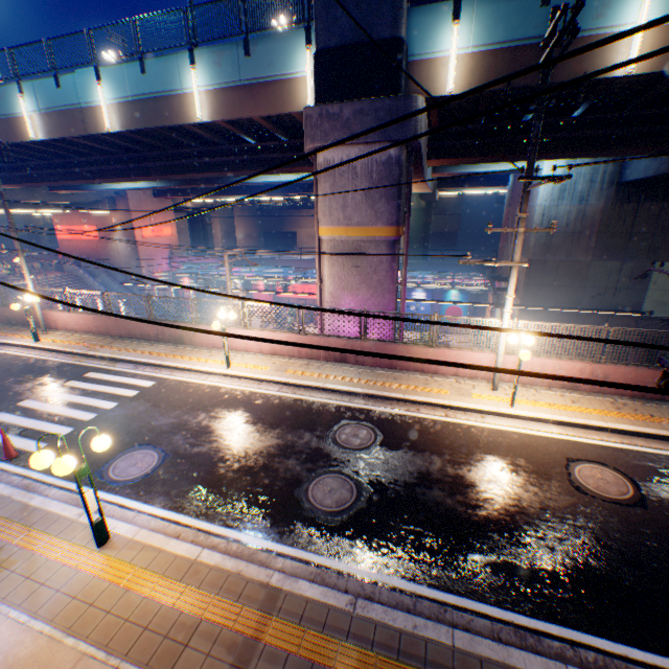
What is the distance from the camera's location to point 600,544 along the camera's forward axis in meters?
6.09

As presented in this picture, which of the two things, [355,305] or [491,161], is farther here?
[491,161]

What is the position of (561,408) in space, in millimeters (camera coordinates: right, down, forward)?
(6792, 2201, 9992)

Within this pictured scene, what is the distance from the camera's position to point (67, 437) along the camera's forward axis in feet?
30.4

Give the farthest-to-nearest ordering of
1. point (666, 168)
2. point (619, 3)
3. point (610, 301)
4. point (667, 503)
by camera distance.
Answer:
1. point (610, 301)
2. point (666, 168)
3. point (619, 3)
4. point (667, 503)

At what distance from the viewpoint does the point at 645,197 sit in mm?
17406

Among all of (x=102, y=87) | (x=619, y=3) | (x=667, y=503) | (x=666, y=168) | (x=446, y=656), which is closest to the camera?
(x=446, y=656)

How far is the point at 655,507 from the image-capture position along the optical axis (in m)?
6.83

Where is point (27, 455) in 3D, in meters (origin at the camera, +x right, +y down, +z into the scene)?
(-7.87, 3.10, 8.58)

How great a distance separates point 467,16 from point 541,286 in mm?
14574

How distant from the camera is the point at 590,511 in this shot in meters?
6.75

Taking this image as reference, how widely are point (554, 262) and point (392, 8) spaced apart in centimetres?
1549

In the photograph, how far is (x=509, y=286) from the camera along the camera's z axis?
9.89 metres

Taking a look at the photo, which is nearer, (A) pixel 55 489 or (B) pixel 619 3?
(A) pixel 55 489

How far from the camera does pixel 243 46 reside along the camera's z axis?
12.8 m

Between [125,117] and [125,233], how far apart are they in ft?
87.0

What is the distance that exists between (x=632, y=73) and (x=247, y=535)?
52.3ft

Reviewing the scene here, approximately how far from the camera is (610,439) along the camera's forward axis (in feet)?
29.2

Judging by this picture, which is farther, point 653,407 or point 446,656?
point 653,407

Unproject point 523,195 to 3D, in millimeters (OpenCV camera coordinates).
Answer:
(5129, -3765, 9094)

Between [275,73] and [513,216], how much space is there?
19.8m

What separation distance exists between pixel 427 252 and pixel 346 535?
39735mm

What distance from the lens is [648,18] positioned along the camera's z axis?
940cm
